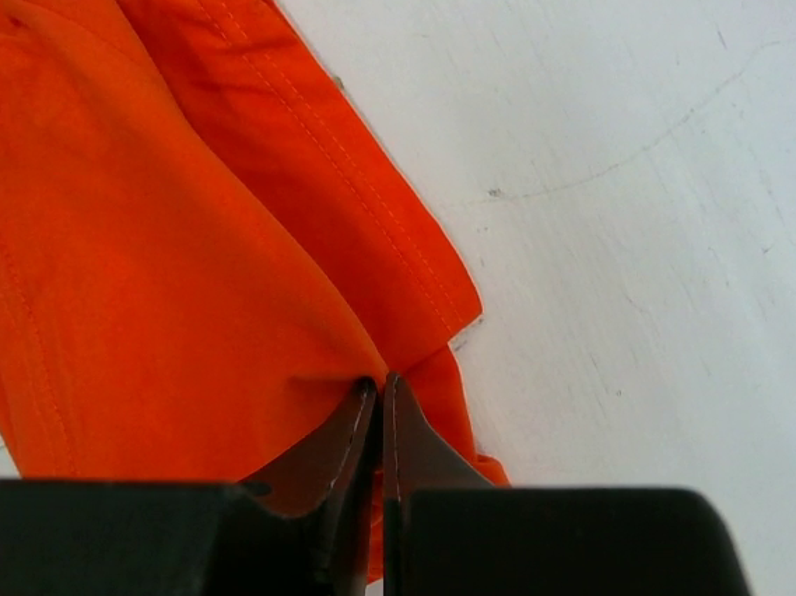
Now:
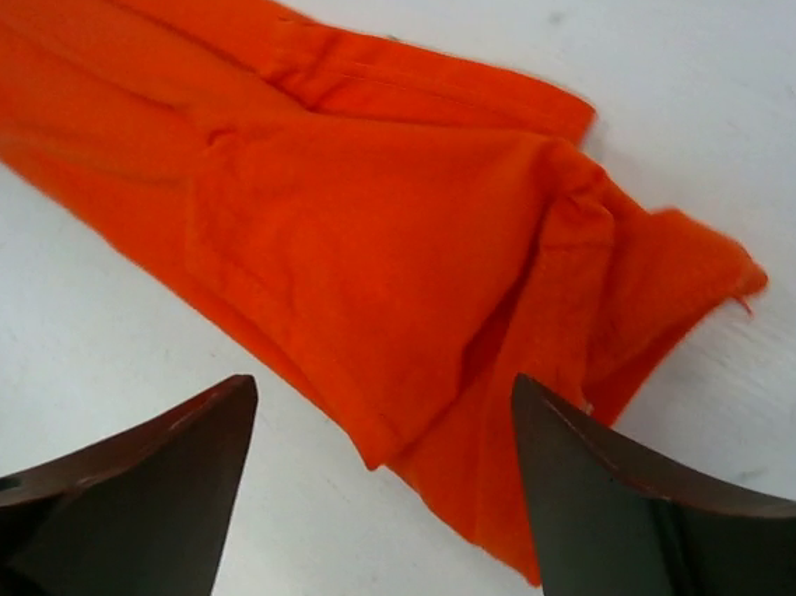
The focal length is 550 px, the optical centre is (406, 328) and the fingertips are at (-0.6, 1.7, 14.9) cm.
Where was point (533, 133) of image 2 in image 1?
[422, 296]
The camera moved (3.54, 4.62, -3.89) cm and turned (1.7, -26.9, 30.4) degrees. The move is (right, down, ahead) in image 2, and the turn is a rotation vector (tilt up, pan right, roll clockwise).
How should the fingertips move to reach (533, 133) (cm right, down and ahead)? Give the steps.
Match in image 1: (422, 296)
Lens distortion: small
Corrected for the turn = (422, 296) rotated by (-1.7, 26.9, -30.4) degrees = (673, 231)
Parallax in x = 673 - 533 = 140 px
Pixels from centre = 673 - 406 = 267 px
Depth = (focal length × move right - pixels from centre × move ahead) / parallax = (550 × 3.54 - 267 × (-3.89)) / 140 = (1947 - (-1038.63)) / 140 = 2985.63 / 140 = 21.3 cm
Right of the camera = (x - centre x) × depth / focal length = (533 - 406) × 21.3 / 550 = 4.9 cm
Down from the camera = (y - centre y) × depth / focal length = (133 - 328) × 21.3 / 550 = -7.6 cm
From the fingertips = (right, down, depth) - fingertips = (4.9, -7.6, 21.3) - (-0.6, 1.7, 14.9) = (5.5, -9.3, 6.4) cm
Between the fingers? no
